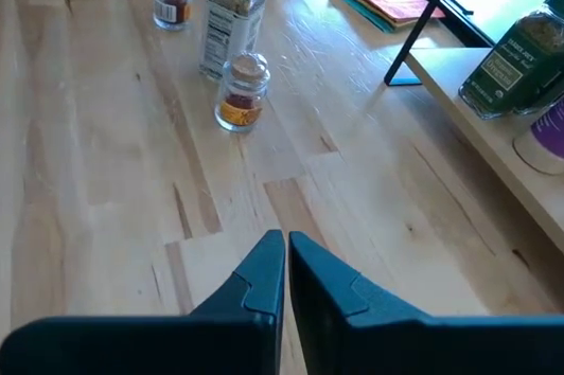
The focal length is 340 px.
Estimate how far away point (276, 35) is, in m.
0.418
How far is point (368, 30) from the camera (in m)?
0.475
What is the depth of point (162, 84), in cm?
32.8
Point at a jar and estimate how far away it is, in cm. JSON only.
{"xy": [242, 93], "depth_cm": 27.9}
